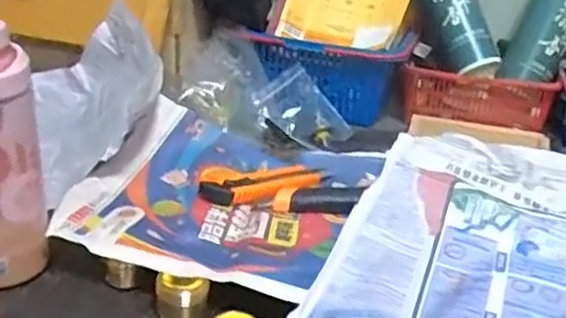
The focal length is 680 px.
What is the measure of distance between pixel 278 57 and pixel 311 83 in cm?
5.8

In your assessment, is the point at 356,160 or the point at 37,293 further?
the point at 356,160

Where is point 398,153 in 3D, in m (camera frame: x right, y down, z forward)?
(0.116, -0.006, 0.688)

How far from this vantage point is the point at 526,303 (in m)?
0.53

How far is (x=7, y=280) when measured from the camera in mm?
550

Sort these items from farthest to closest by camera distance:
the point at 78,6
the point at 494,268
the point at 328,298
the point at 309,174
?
the point at 78,6 → the point at 309,174 → the point at 494,268 → the point at 328,298

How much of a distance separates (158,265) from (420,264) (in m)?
0.22

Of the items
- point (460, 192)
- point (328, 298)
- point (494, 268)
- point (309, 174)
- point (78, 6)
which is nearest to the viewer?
point (328, 298)

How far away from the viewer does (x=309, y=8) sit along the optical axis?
0.91 meters

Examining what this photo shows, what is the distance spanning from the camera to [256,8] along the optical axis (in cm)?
89.0

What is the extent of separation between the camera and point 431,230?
24.35 inches

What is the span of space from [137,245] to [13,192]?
10.8 cm

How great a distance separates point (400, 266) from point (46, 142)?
44.5 cm

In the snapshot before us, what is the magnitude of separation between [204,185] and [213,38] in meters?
0.30

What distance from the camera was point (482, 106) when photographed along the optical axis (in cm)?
88.7

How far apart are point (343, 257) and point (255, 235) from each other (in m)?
0.09

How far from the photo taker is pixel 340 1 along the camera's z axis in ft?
2.99

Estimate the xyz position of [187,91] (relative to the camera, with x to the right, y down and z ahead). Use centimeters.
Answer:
(-12.0, -8.5, 85.3)

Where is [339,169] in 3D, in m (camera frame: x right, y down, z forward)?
(0.060, 0.011, 0.734)

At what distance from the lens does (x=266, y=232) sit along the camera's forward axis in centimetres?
61.7

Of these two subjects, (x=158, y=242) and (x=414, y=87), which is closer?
(x=158, y=242)

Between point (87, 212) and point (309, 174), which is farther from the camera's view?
point (309, 174)

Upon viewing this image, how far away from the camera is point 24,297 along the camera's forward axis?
0.54 meters
